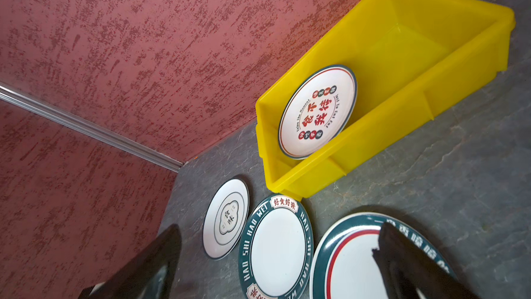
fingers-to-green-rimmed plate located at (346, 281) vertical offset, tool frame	Down 0.220 m
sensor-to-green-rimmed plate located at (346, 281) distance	0.275 m
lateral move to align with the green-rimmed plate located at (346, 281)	Right 0.099 m
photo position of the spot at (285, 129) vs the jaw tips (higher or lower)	Higher
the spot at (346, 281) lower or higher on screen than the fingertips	Lower
